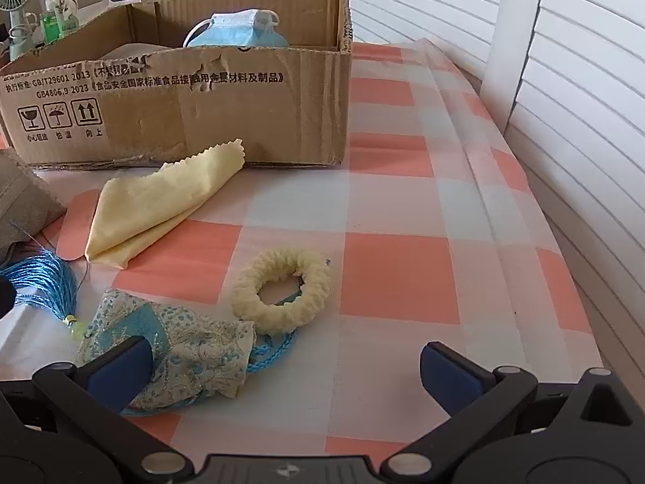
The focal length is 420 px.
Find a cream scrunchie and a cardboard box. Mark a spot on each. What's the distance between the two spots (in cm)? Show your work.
Cream scrunchie: at (275, 264), depth ≈ 19.4 cm
Cardboard box: at (66, 108), depth ≈ 23.4 cm
Offset in the image plane ≈ 17.0 cm
Depth offset = 23.4 − 19.4 = 4.0 cm
Straight-line distance = √(offset in the image plane² + depth offset²) = √(17.0² + 4.0²) = 17.5 cm
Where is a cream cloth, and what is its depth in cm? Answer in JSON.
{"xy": [135, 209], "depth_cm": 21.8}
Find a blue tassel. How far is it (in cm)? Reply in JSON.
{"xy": [42, 280], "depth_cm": 18.8}
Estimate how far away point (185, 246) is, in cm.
21.5
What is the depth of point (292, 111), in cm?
23.0
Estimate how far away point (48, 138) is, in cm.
25.2
